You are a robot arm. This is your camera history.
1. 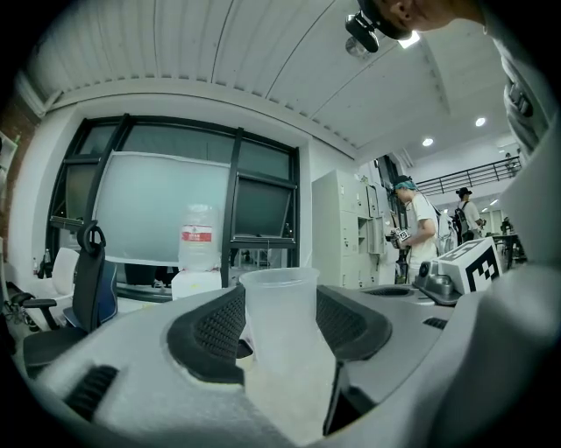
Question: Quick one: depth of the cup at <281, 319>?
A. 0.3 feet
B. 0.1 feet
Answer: A

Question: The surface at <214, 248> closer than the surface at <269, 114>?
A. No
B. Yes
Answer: B

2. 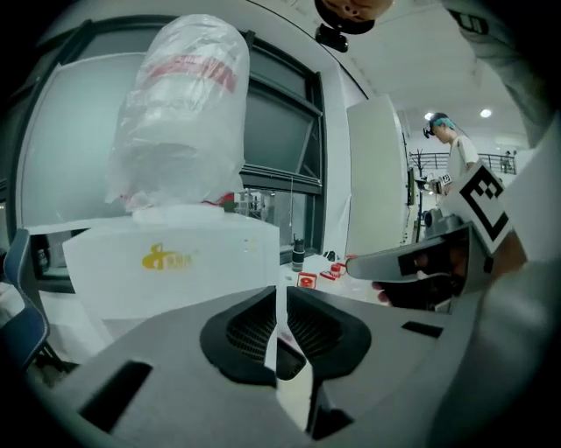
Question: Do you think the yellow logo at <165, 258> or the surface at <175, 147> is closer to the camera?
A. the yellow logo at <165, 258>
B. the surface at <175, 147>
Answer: A

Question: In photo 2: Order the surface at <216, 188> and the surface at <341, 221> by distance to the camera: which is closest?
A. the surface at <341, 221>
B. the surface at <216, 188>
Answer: B

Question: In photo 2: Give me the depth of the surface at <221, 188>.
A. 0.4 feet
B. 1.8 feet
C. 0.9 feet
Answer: C

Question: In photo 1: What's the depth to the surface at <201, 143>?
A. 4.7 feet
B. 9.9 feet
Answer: A

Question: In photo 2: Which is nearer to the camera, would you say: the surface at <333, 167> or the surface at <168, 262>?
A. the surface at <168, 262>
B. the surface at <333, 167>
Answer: A

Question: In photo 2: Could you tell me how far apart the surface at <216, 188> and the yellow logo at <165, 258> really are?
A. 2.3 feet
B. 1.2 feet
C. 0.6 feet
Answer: C

